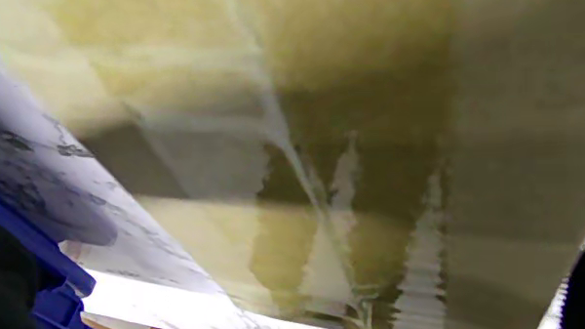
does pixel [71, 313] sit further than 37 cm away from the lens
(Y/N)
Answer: N.
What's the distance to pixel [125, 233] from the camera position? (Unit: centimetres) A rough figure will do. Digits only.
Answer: 27
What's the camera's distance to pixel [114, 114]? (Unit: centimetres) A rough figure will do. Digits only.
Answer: 8
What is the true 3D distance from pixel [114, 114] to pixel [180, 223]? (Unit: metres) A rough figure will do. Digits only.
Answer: 0.04
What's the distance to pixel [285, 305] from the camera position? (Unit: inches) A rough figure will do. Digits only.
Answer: 5
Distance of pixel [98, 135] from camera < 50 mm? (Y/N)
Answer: N.
